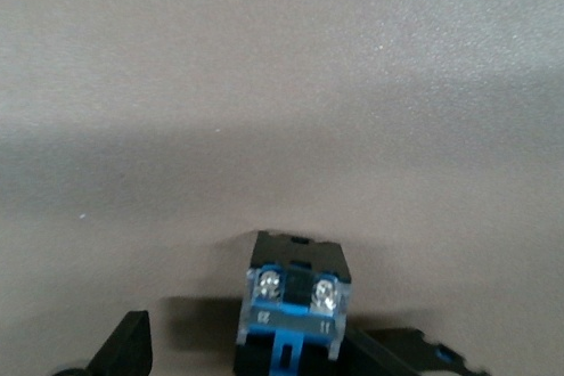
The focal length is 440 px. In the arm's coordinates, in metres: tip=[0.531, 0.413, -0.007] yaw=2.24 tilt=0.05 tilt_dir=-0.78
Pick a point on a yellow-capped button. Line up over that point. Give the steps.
Yellow-capped button: at (293, 319)
Where the gripper would land: (249, 327)
Error right in the image: about 0.016 m
Error up in the image: about 0.024 m
Image right, in the arm's axes = (cos(yaw), sin(yaw)) = (cos(2.24), sin(2.24)) = (-0.620, 0.784)
Image up, in the arm's axes = (-sin(yaw), cos(yaw)) = (-0.784, -0.620)
Move = error right * image right + error up * image up = 0.016 * (-0.620, 0.784) + 0.024 * (-0.784, -0.620) = (-0.029, -0.002) m
Target = tip + move = (0.531, 0.413) + (-0.029, -0.002) = (0.502, 0.411) m
Distance to move = sqrt((-0.029)^2 + (-0.002)^2) = 0.029 m
Lined up already (within 0.02 m)? 0.029 >= 0.02, so no
